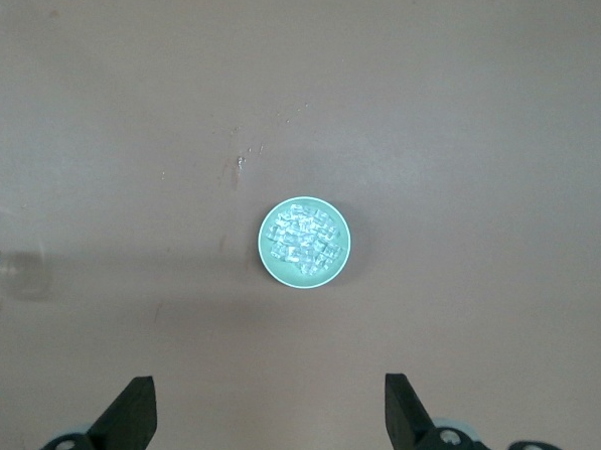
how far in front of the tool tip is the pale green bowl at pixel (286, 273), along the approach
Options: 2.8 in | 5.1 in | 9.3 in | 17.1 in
17.1 in
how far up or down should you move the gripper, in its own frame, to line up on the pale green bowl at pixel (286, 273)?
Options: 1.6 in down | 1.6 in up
1.6 in down
